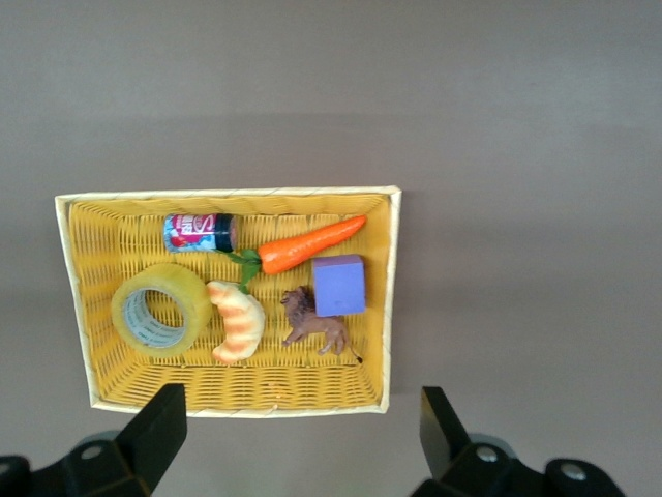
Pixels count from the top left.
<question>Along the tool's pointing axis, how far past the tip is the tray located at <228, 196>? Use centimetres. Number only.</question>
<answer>30.5</answer>
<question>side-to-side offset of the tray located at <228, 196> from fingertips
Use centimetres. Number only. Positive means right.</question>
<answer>-10.6</answer>
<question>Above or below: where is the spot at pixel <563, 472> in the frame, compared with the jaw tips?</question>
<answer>below</answer>
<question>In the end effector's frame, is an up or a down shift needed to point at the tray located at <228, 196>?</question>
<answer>up</answer>
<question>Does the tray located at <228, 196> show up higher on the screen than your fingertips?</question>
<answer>yes</answer>
